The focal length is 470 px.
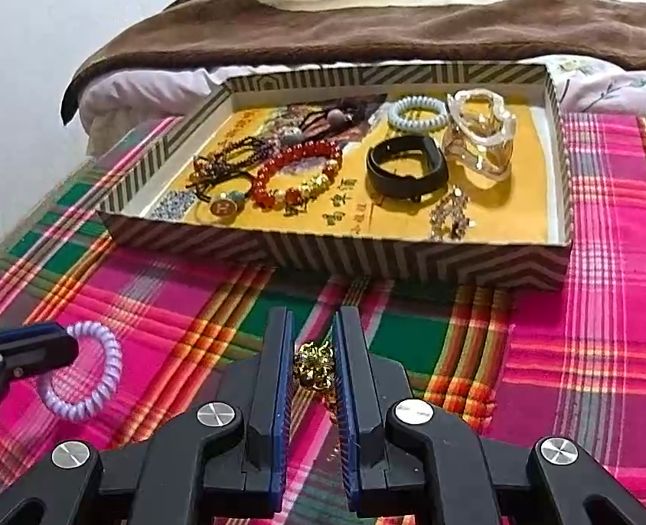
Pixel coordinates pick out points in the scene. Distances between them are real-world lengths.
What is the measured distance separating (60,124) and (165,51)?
0.887m

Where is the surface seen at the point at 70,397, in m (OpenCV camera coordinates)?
(-0.150, 0.086, 0.249)

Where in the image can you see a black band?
[408, 165]

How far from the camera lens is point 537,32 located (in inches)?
23.30

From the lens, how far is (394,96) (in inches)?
16.60

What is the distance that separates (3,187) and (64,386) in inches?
51.78

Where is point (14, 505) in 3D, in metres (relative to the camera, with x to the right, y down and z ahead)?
(-0.046, 0.039, 0.054)

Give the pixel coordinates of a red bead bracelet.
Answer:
(301, 173)

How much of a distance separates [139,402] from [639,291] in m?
0.281

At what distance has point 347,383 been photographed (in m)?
0.095

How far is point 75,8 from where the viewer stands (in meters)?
1.289

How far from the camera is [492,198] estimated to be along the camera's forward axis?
29.6 centimetres

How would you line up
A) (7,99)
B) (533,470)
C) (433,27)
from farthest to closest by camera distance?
(7,99) > (433,27) > (533,470)

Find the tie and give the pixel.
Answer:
(86, 372)

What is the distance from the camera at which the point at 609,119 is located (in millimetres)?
331

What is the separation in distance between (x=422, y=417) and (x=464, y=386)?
14.1 cm

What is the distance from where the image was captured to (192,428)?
0.078 meters

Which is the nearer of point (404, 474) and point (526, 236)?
point (404, 474)

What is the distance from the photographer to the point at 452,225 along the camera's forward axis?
285mm

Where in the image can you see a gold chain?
(314,368)

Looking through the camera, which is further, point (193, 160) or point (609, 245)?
point (193, 160)
